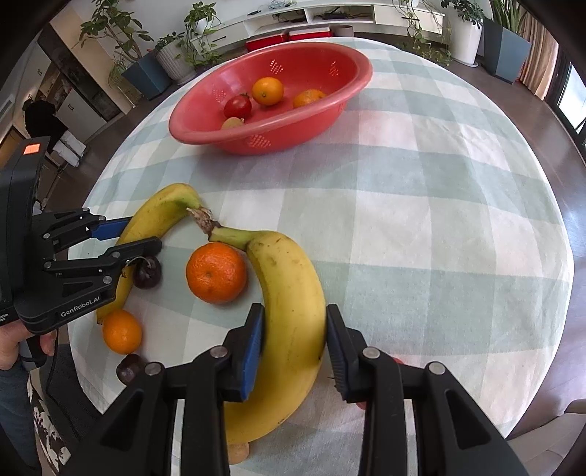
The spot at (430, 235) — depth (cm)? 13.0
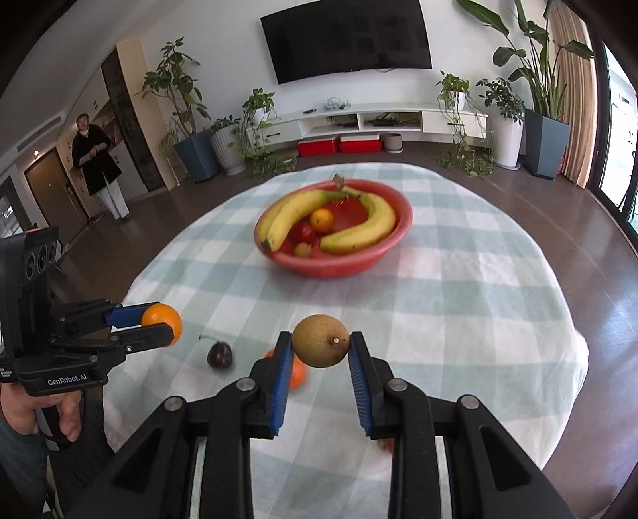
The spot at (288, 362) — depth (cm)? 10.0
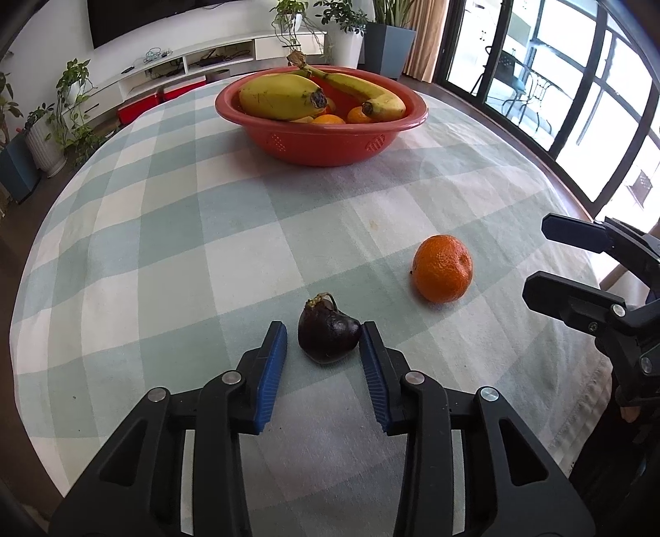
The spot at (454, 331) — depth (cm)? 13.5
